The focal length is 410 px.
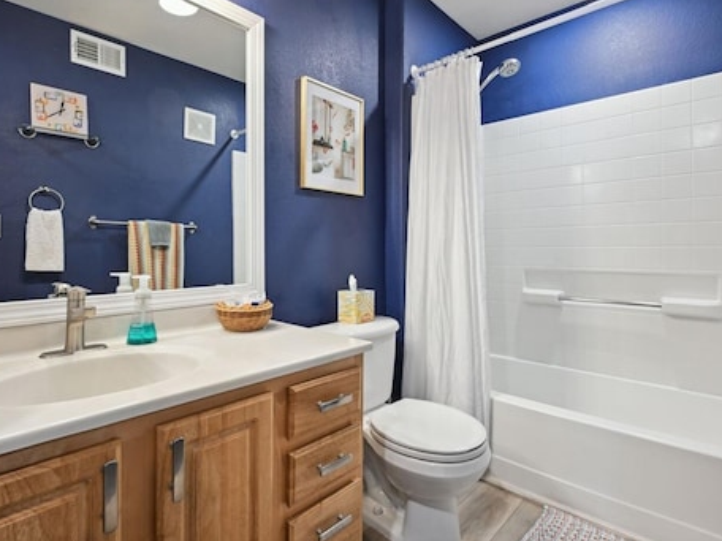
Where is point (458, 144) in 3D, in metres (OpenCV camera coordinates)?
(0.46, -0.60, 1.90)

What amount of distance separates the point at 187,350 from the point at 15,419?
0.49 m

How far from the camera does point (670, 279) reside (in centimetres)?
210

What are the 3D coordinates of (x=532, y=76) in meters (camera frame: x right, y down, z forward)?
(1.08, -1.23, 2.51)

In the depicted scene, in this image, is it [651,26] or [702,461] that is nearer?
[702,461]

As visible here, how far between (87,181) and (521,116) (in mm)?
2423

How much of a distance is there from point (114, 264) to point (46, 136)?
40 centimetres

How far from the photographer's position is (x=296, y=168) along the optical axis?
68.0 inches

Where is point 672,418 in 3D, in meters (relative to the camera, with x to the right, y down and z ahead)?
(1.54, 0.72, 2.07)

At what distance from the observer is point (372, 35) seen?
2.07m

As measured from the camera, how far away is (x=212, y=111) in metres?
1.46

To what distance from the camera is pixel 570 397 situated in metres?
2.39

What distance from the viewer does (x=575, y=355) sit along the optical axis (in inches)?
94.1

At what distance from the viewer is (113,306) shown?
1.23 metres

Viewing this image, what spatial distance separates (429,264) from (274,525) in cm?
128

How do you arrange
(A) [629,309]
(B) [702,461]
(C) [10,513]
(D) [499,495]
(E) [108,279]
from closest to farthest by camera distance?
(C) [10,513]
(E) [108,279]
(B) [702,461]
(D) [499,495]
(A) [629,309]

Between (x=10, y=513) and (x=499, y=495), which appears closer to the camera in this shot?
(x=10, y=513)

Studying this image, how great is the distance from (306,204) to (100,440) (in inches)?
47.8

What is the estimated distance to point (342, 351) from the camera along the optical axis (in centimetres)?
119

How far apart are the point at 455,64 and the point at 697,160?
1.29m

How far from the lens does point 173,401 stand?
83 cm

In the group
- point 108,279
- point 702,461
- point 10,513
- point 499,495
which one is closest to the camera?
point 10,513

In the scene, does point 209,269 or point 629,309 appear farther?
point 629,309
